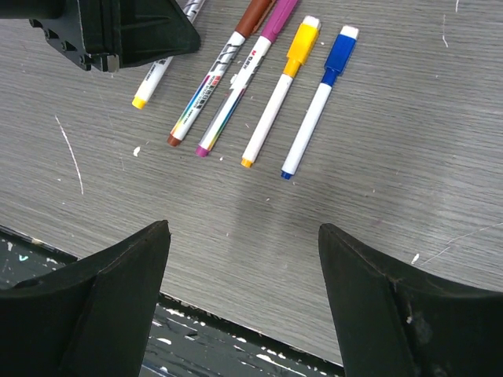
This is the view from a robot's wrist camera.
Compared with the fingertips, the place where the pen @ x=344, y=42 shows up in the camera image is higher.
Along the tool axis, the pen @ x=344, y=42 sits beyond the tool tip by 12cm.
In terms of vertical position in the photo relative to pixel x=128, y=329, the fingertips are further up.
